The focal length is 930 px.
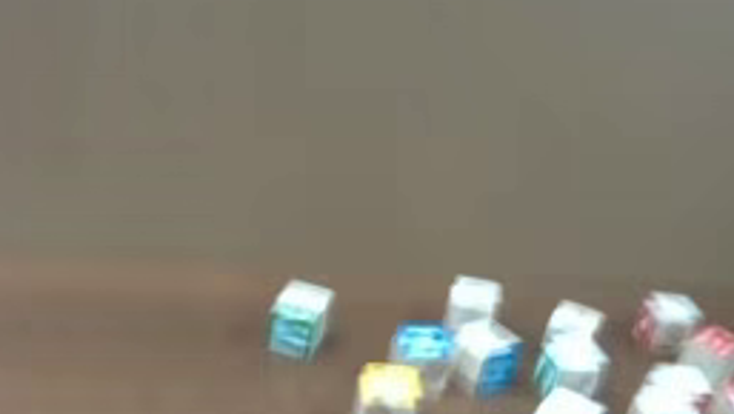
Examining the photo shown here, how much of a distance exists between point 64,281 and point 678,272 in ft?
1.592

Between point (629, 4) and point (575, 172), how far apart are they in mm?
128

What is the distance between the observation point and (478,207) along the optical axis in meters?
0.697

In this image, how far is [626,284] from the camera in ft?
2.482

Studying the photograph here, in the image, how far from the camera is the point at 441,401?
553 mm

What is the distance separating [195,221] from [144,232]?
3.6 centimetres

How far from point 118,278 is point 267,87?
162 millimetres

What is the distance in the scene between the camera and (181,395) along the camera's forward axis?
51.6 centimetres

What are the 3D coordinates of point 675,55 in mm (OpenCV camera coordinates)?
(225, -110, 679)

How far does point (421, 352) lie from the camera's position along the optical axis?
54.8cm

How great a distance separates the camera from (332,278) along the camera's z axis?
0.679 metres

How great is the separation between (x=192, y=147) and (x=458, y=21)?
196 mm

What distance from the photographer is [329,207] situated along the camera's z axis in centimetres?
66.9

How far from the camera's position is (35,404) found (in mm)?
486

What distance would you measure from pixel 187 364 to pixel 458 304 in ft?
0.607

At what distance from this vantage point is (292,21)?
1.993 ft

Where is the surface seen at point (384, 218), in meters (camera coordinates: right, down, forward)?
(0.013, 0.009, 0.684)

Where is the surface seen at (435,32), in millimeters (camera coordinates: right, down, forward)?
(46, -115, 632)
